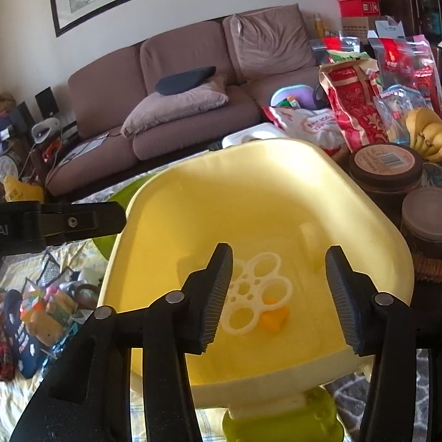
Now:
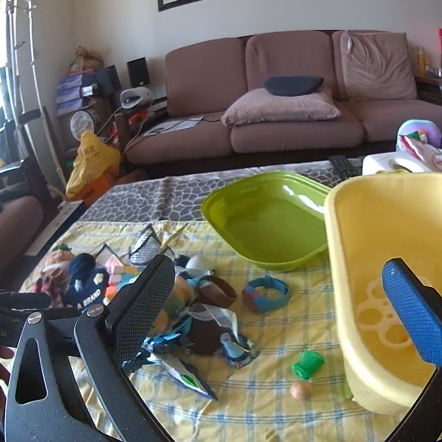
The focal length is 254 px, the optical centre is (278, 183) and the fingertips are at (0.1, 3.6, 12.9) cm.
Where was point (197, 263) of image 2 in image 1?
[83, 276]
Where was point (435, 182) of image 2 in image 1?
[258, 151]
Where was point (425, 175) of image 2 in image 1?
[245, 146]
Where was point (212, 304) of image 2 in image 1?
[86, 308]
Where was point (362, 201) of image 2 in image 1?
[183, 189]
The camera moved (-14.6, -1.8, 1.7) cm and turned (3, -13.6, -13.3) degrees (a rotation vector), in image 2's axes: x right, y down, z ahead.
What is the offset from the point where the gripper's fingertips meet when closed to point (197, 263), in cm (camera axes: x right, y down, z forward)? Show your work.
Same point in image 1: (83, 276)
Lens distortion: too large to triangulate
Depth ≈ 34.9 cm
Right of the camera ≈ -12.0 cm
Down from the camera ≈ 11.8 cm
From the fingertips = (right, down, depth) - fingertips = (-12.0, 11.8, 34.9) - (0.1, 3.6, 12.9) = (-12.1, 8.2, 22.0) cm
Would the fingertips close on that exact spot? no
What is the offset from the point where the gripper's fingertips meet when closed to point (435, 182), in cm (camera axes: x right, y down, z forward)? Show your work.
Same point in image 1: (258, 151)
Lens distortion: too large to triangulate
Depth ≈ 27.8 cm
Right of the camera ≈ 20.0 cm
Down from the camera ≈ -0.2 cm
From the fingertips = (right, down, depth) - fingertips = (20.0, -0.2, 27.8) - (0.1, 3.6, 12.9) = (19.9, -3.8, 14.9) cm
Would the fingertips close on that exact spot? no
